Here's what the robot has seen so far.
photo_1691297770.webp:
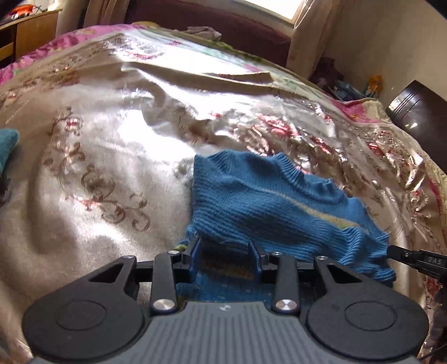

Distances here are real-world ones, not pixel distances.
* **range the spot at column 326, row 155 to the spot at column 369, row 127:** 67.4 centimeters.
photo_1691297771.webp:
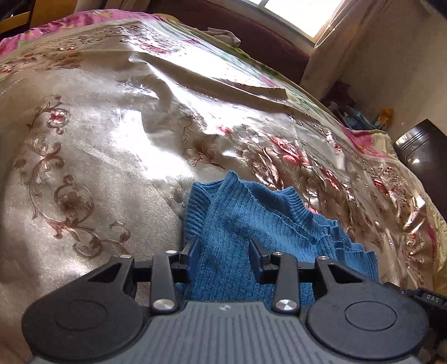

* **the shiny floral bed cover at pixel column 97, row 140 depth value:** 17.9 centimeters.
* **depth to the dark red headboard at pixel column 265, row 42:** 148.9 centimeters.
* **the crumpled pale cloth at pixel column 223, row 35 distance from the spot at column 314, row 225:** 165.6 centimeters.
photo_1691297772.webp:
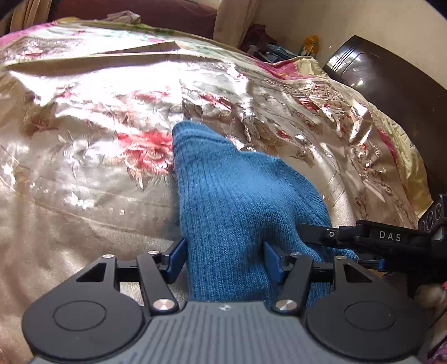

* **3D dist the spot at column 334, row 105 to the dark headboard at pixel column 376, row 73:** 75.6 centimeters.
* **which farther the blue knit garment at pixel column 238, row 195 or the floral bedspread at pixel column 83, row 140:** The floral bedspread.
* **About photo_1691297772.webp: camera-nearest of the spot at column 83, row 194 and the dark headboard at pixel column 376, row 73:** The spot at column 83, row 194.
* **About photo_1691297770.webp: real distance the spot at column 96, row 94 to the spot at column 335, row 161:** 50.0 centimeters.
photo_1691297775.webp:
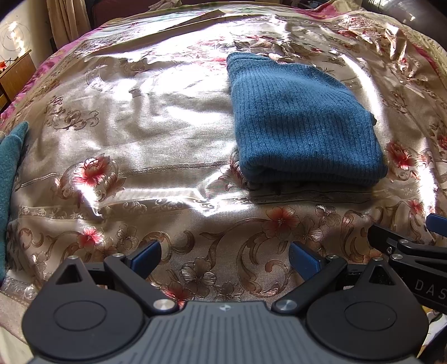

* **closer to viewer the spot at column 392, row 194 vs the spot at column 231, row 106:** The spot at column 392, row 194.
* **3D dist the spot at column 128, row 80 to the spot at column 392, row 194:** 46.5 centimeters.
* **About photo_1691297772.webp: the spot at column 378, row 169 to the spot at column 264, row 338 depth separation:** 50.2 centimeters.
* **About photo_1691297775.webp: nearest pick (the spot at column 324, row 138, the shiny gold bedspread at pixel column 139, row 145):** The spot at column 324, row 138.
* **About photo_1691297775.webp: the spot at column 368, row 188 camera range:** 19.1 centimeters.
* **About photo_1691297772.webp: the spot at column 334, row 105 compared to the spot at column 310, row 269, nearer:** The spot at column 310, row 269.
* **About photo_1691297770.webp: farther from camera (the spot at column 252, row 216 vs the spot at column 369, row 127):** The spot at column 369, row 127.
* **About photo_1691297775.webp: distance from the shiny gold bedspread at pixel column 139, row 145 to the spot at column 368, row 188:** 27.4 centimeters.
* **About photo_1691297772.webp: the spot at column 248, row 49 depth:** 157.6 centimeters.
